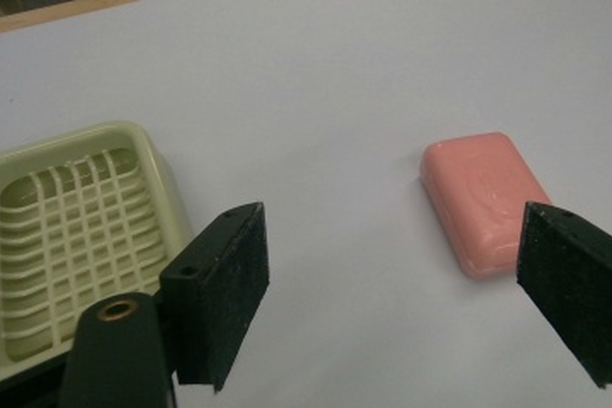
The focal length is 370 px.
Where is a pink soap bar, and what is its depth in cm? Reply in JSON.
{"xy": [481, 184], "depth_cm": 19.1}
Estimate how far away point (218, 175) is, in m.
0.223
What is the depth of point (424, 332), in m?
0.176
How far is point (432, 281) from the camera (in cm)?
19.1
